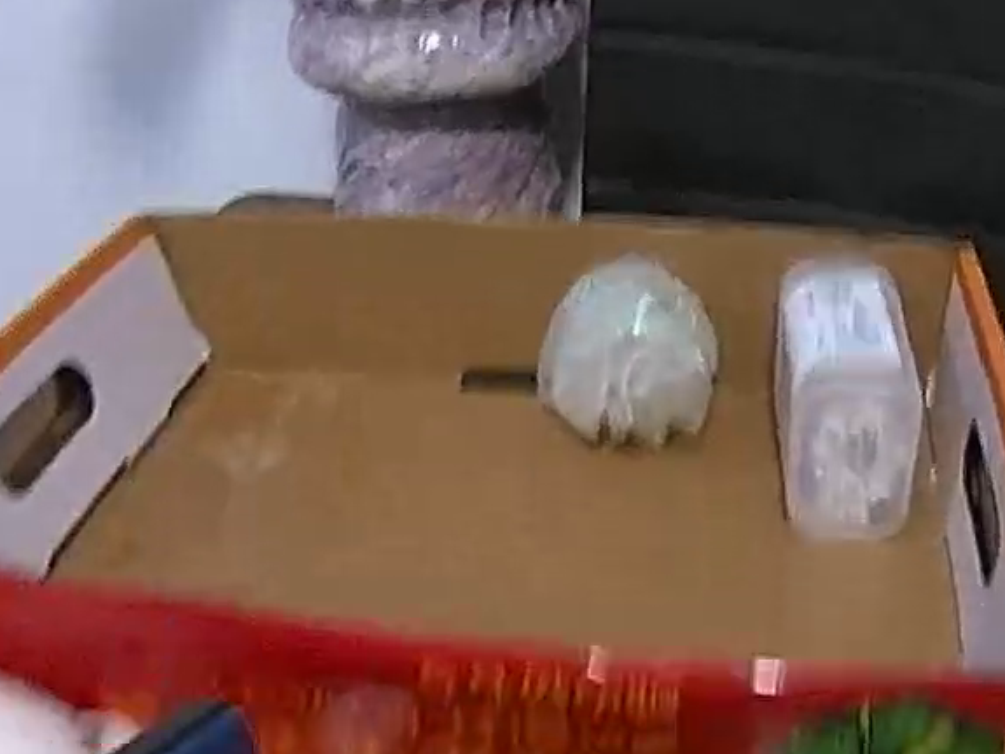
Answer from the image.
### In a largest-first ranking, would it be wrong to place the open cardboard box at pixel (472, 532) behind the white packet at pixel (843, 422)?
yes

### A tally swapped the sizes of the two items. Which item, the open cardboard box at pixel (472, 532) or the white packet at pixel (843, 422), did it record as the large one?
the white packet

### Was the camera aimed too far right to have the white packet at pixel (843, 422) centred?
no

